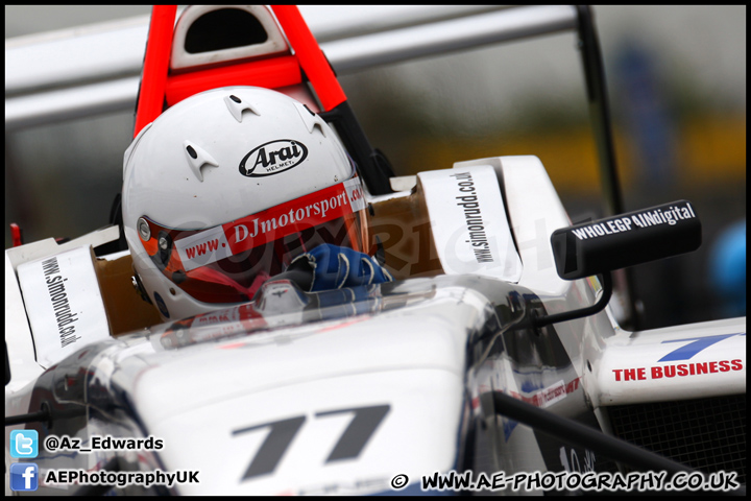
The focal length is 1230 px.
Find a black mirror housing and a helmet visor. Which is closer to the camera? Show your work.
Black mirror housing: at (626, 240), depth: about 124.7 cm
Helmet visor: at (255, 243), depth: about 149.3 cm
Comparison: 124.7 < 149.3
Answer: black mirror housing
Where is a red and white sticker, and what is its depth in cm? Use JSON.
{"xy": [270, 223], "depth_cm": 150.6}
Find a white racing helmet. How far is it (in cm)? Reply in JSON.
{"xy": [233, 197], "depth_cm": 151.9}
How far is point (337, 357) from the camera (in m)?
1.101
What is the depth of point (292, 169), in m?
1.553
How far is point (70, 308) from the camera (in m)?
1.736
